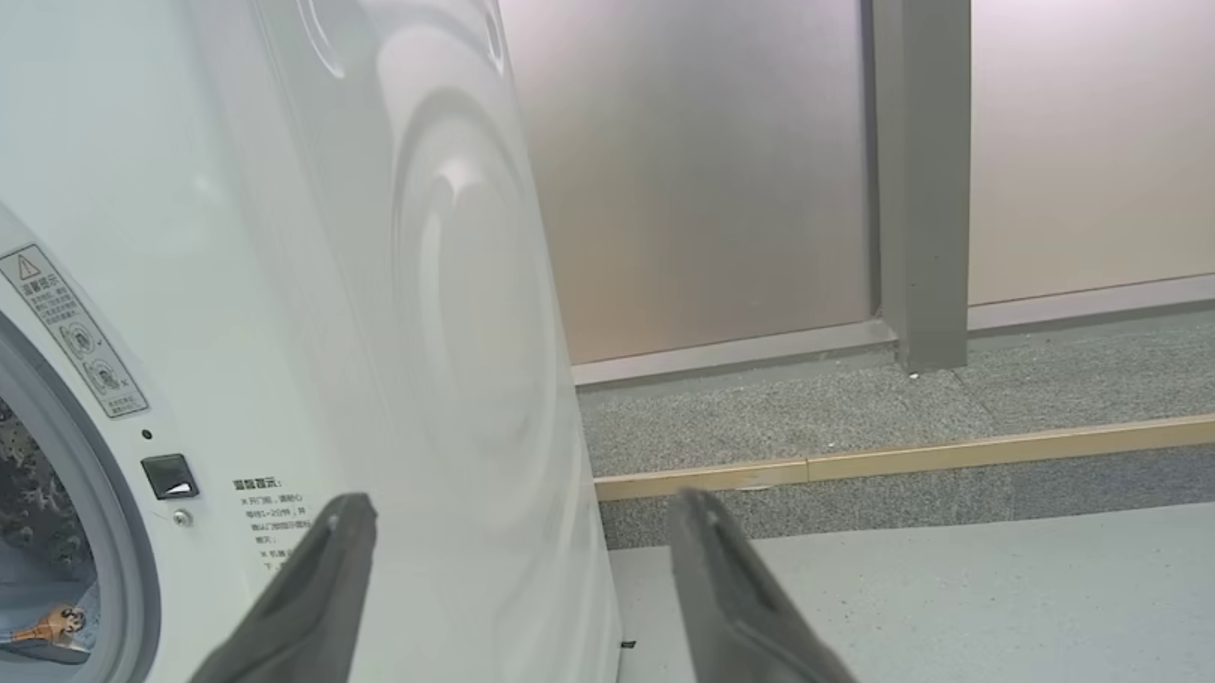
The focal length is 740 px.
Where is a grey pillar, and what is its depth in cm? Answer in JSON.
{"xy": [923, 107], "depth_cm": 97.2}
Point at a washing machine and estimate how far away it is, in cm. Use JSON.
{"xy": [57, 249], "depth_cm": 29.1}
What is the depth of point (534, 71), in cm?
111.4
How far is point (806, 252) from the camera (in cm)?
117.1
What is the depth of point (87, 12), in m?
0.25
